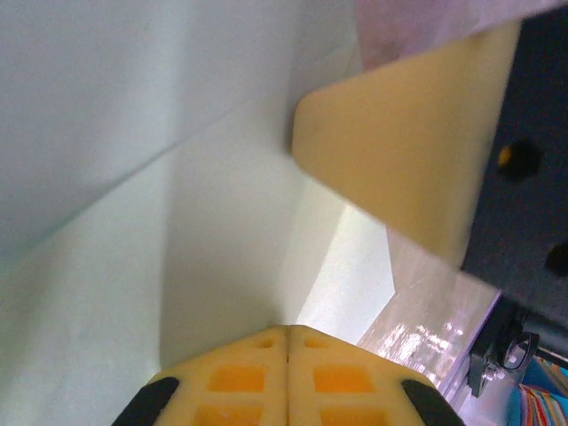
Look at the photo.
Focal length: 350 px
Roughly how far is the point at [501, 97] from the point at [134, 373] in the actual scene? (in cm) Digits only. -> 7.6
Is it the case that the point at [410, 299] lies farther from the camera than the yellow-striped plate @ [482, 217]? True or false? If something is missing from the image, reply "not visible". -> not visible
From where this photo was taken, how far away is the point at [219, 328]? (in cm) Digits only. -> 7.7
